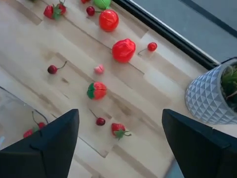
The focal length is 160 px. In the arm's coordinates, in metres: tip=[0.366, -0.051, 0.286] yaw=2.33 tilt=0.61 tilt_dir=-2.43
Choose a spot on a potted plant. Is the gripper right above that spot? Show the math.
Potted plant: at (229, 91)
Spot straight below the gripper: (109, 125)
Gap right in the image ≈ 0.221 m
Gap up in the image ≈ 0.060 m
Image right, in the arm's axes = (cos(yaw), sin(yaw)) = (cos(2.33), sin(2.33)) = (-0.688, 0.725)
Image up, in the arm's axes = (-sin(yaw), cos(yaw)) = (-0.725, -0.688)
Move = gap right × image right + gap up × image up = 0.221 × (-0.688, 0.725) + 0.060 × (-0.725, -0.688) = (-0.196, 0.119) m
New position = tip + move = (0.366, -0.051) + (-0.196, 0.119) = (0.170, 0.068) m
Distance to move = √((-0.196)² + 0.119²) = 0.229 m
Lined up (within 0.02 m)? 0.229 ≥ 0.02, so no
